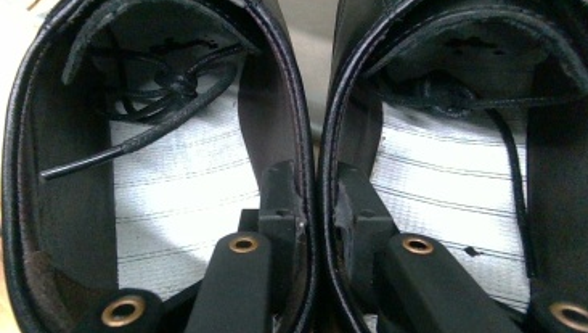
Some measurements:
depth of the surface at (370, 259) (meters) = 0.080
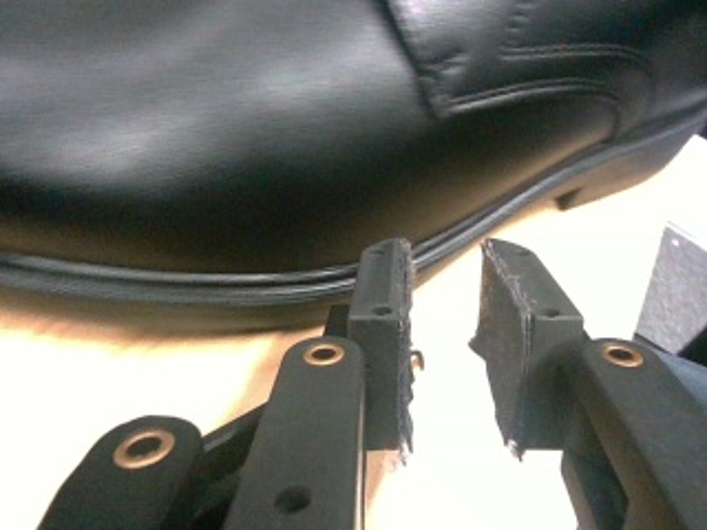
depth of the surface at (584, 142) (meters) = 0.149
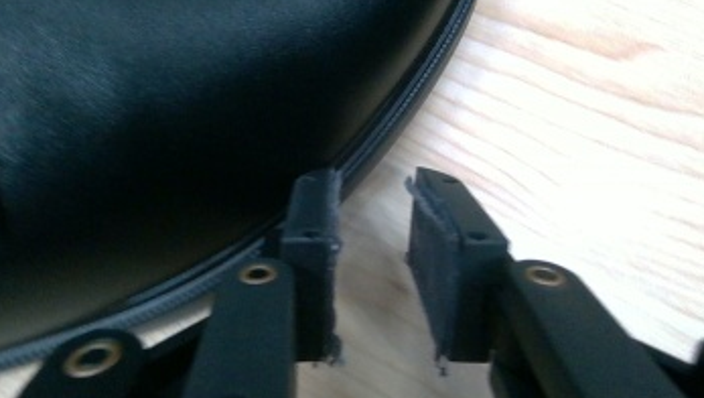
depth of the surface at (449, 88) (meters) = 0.142
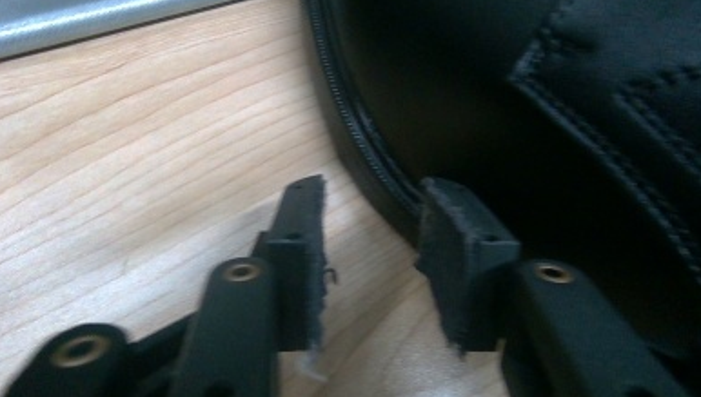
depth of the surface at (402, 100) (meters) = 0.098
